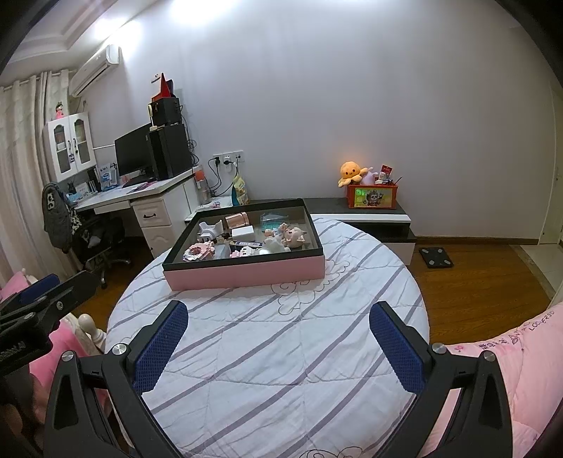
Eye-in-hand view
So how far away from us is the surface at [363, 313] in this picture?
A) 0.191 m B) 0.280 m C) 0.409 m
B
depth from camera for the surface at [252, 114]
A) 1.327 m B) 2.623 m
A
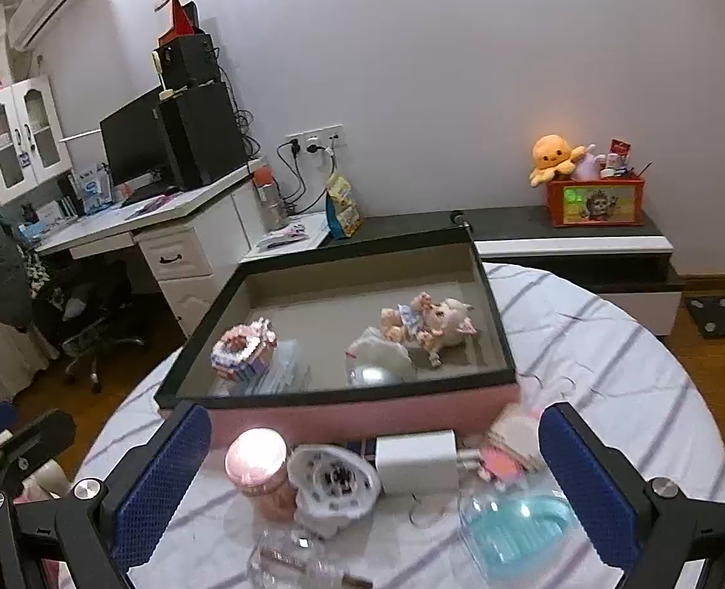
So how far away from us is the surface at [127, 263] in this picture?
A) 7.718 m B) 2.083 m C) 14.858 m D) 4.009 m
B
depth from camera for the surface at [463, 146]
A) 2.435 m B) 1.317 m C) 8.326 m D) 4.503 m
B
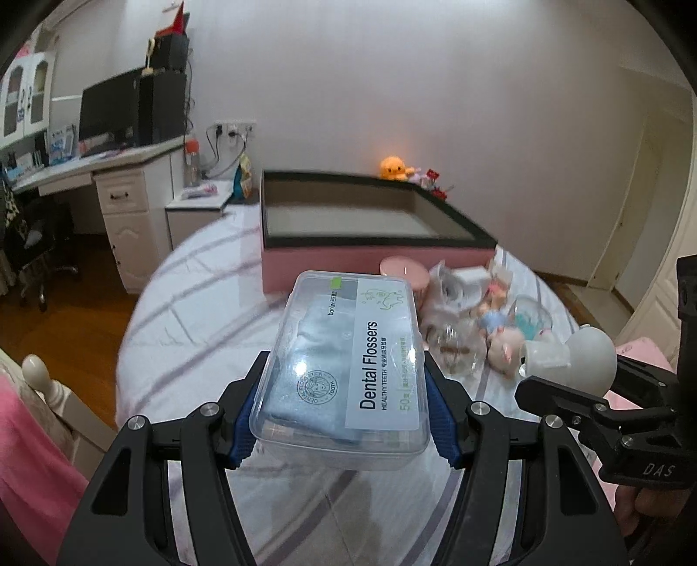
So how far away from us is the surface at [365, 449] in this picture?
A) 0.019 m B) 0.036 m C) 0.131 m D) 0.069 m
D
depth from camera for the surface at [506, 341]
A) 0.115 m B) 0.040 m C) 0.068 m D) 0.195 m
D
